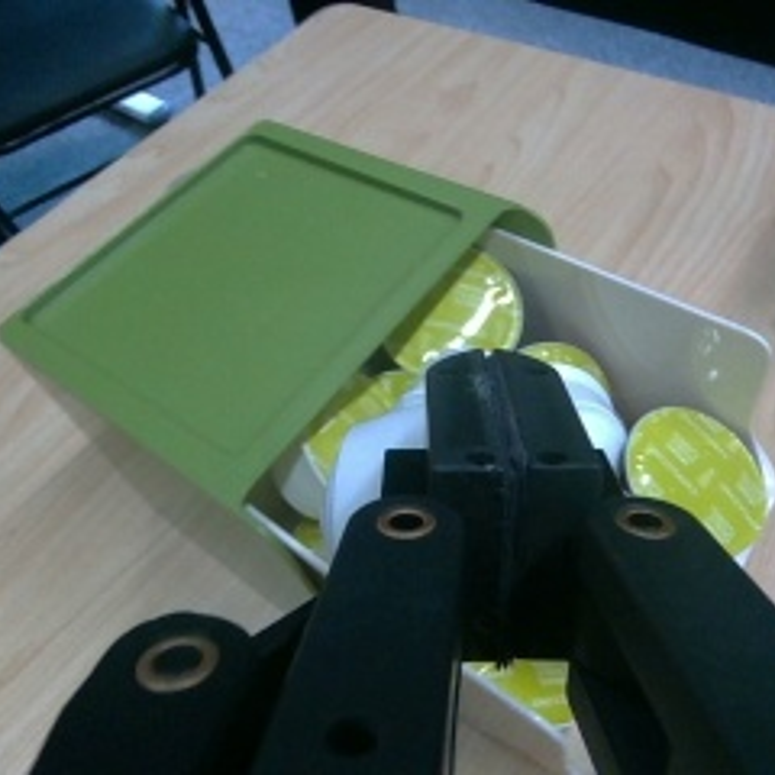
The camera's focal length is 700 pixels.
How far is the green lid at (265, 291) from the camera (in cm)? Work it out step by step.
Actual size ≈ 13.5 cm
Edges: (115, 420), (409, 168)
Size in the image = √((409 − 115)² + (420 − 168)²) = 387 px
Distance = focal length × actual size / size in the image = 700 × 13.5 / 387 = 24.4 cm
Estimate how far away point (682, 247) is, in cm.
39.6
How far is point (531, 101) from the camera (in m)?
0.495
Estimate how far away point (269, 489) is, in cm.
23.2
